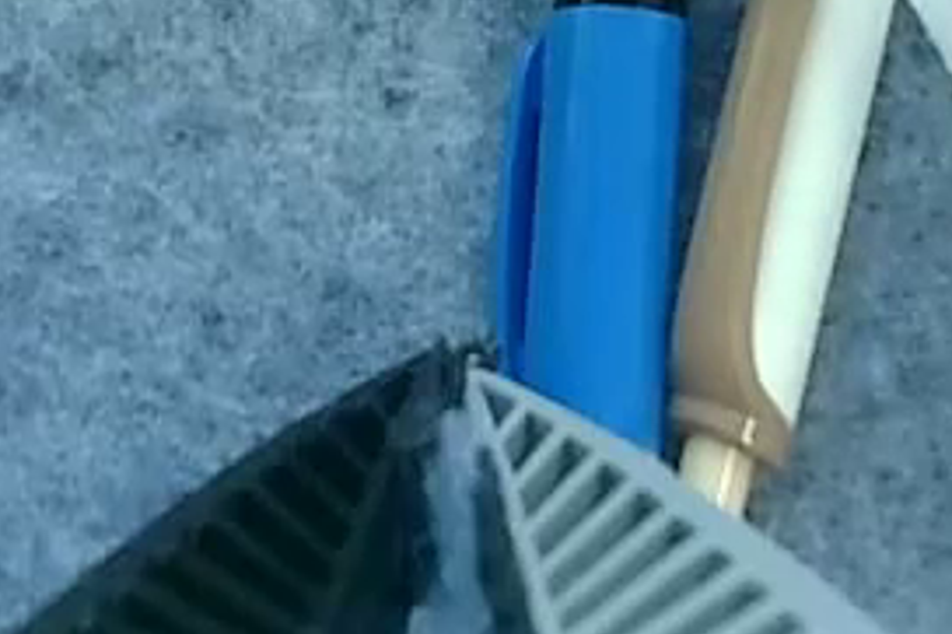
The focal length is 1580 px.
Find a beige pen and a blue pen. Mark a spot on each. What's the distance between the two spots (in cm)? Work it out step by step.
Beige pen: pixel (764, 239), depth ≈ 12.7 cm
Blue pen: pixel (589, 197), depth ≈ 12.8 cm
Difference across the image ≈ 1.4 cm
Depth difference = 12.8 − 12.7 = 0.1 cm
Straight-line distance = √(difference across the image² + depth difference²) = √(1.4² + 0.1²) = 1.4 cm
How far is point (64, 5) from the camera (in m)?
0.143
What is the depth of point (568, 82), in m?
0.130
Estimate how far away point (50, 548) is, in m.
0.139
